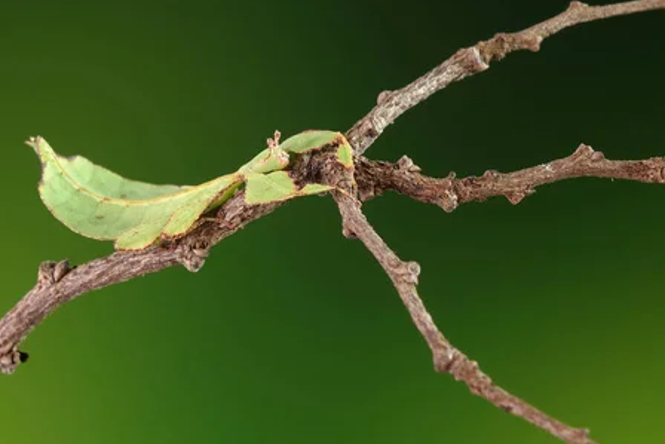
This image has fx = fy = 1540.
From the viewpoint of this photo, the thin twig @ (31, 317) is 319 millimeters away.
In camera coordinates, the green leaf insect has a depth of 318 millimeters.
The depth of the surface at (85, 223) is 318 millimeters.
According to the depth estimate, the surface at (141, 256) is 312 millimeters from the camera.
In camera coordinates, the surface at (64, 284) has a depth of 316 millimeters.
